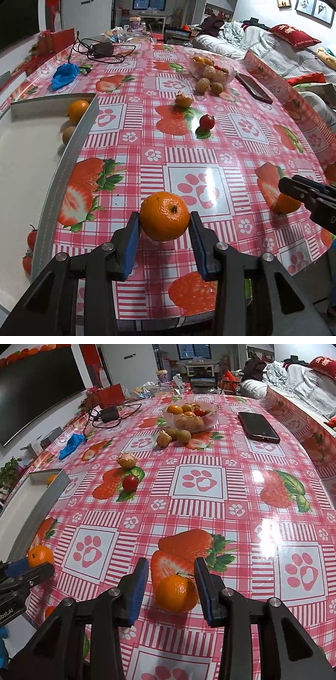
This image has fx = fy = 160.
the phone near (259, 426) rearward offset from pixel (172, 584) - 18.5 cm
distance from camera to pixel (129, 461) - 24.6 cm
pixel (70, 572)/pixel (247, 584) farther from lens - pixel (70, 572)
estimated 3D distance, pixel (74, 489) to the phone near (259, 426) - 40.9 cm
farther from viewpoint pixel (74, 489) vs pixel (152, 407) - pixel (152, 407)
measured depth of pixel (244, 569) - 13.4 cm
